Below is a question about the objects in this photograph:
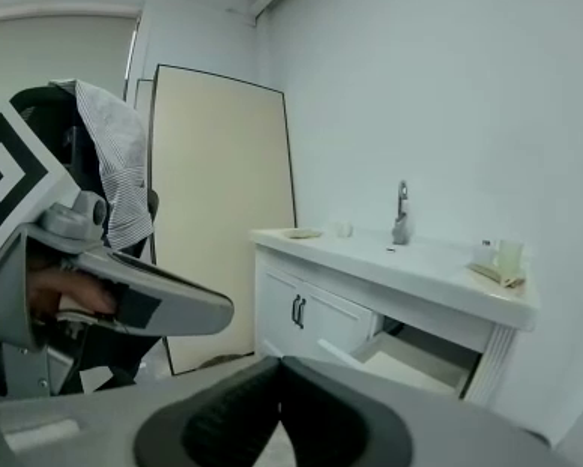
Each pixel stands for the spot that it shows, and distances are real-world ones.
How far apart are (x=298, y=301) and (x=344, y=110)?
1016mm

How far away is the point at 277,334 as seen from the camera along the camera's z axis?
94.6 cm

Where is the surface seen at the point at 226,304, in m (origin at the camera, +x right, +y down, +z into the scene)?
(-0.042, 0.046, 0.139)

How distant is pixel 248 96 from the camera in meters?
1.39

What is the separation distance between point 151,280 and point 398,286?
0.49 metres

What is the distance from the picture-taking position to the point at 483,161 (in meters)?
0.67

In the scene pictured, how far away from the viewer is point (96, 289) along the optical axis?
0.10 m

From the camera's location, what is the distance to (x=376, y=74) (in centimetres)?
97.6

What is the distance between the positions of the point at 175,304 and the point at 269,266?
0.85 m

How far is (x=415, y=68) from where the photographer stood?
0.82 metres

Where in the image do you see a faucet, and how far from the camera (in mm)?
(400, 209), 882 mm

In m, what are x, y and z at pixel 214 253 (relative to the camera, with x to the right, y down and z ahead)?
(-0.420, 0.105, 1.188)

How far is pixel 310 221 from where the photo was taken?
1419 millimetres

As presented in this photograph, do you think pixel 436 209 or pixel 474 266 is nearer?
pixel 474 266

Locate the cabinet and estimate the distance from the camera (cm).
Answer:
(316, 311), 74.6 cm

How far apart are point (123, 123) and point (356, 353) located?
0.82 metres

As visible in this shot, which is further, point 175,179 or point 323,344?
point 175,179

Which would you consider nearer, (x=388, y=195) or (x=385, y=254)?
(x=385, y=254)

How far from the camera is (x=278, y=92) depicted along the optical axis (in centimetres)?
154.6
